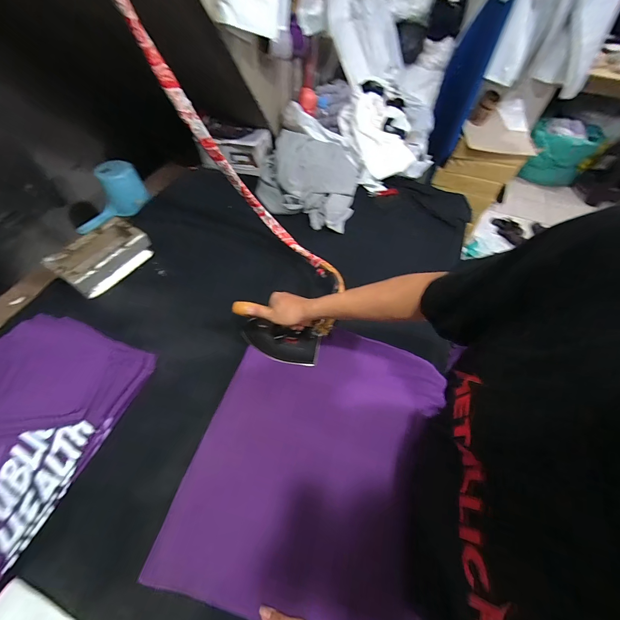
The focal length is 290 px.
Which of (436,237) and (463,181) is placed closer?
(436,237)

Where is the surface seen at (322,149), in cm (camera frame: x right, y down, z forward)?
(4.5, -54.4, 100.3)

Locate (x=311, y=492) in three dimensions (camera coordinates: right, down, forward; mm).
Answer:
(4, 338, 541)

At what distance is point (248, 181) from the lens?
3.677 feet

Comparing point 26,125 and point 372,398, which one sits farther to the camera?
point 26,125

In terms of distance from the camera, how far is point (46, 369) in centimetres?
62.4

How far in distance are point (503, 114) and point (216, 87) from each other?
1.44 meters

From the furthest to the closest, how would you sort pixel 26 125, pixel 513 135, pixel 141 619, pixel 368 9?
1. pixel 513 135
2. pixel 368 9
3. pixel 26 125
4. pixel 141 619

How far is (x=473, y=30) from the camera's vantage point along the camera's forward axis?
143.0cm

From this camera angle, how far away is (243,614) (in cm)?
45.3

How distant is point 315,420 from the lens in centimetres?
62.0

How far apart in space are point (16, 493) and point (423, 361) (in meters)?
0.85

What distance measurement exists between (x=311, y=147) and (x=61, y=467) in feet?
3.42

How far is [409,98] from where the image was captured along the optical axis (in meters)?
1.37

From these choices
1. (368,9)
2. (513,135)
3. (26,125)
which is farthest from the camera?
(513,135)

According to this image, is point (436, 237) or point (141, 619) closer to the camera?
point (141, 619)

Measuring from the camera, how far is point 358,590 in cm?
44.7

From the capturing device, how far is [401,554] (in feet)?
1.58

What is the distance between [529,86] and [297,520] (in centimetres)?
206.0

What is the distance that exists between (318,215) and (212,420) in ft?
2.29

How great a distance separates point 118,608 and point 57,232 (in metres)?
1.28

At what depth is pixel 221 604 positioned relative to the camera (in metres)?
0.46

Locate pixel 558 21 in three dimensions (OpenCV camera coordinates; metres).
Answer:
(1.108, -1.284, 1.313)
